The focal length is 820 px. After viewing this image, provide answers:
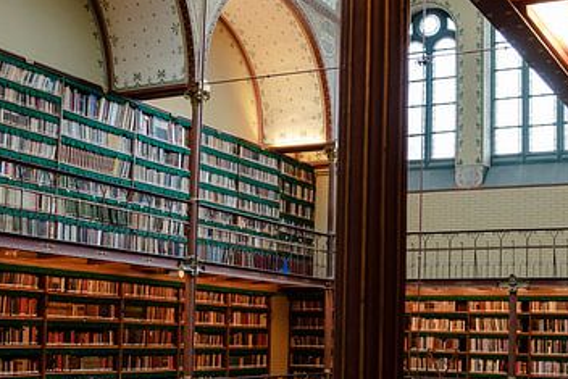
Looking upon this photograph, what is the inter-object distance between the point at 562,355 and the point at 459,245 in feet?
8.66

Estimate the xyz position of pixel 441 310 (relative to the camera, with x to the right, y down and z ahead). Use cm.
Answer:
(231, 177, 1178)

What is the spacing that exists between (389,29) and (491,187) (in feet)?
38.1

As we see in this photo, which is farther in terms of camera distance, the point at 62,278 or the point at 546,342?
the point at 546,342

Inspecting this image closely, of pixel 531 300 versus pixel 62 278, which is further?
pixel 531 300

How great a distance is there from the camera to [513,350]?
9995 mm

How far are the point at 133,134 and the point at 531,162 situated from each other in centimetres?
631

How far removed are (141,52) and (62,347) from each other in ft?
11.6

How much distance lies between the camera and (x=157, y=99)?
10629 mm

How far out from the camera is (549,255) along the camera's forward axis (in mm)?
12184

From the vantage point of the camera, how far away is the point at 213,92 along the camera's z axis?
12121 millimetres

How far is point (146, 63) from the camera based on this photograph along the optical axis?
9975 millimetres

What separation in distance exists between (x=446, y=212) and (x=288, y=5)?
405cm

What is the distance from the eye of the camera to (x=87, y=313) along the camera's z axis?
9662mm

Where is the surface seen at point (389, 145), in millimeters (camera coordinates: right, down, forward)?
(204, -83, 1582)

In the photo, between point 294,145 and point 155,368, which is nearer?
point 155,368

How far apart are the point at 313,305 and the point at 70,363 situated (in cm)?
450

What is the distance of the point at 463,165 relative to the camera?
13.2 metres

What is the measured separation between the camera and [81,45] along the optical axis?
32.8 ft

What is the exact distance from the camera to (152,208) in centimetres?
1034

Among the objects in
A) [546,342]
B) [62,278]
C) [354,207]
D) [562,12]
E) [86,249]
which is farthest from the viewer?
[546,342]

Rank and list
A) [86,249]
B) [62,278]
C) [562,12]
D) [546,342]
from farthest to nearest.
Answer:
[546,342] > [62,278] > [86,249] > [562,12]

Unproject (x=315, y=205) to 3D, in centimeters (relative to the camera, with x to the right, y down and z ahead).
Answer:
(54, 28, 1374)
